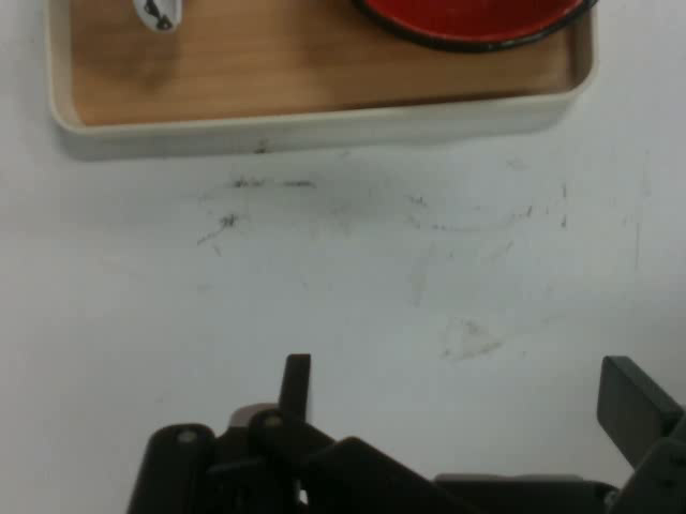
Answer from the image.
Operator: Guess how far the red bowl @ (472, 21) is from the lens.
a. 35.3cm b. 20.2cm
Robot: a
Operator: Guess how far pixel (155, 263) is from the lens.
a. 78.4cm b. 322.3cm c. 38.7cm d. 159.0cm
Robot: c
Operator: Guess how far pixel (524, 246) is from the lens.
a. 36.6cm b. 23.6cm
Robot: a
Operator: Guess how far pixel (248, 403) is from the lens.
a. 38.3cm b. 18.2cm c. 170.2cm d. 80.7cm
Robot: a
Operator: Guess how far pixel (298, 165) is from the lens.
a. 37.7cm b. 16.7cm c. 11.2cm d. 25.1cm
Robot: a
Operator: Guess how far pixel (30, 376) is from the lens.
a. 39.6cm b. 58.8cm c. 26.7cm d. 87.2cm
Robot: a
